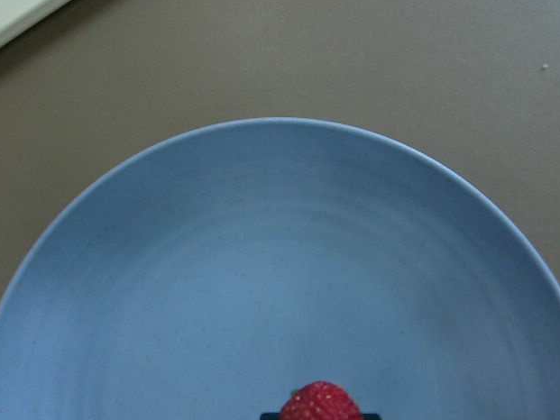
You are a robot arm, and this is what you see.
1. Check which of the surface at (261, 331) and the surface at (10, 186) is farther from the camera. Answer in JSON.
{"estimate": "surface at (10, 186)"}
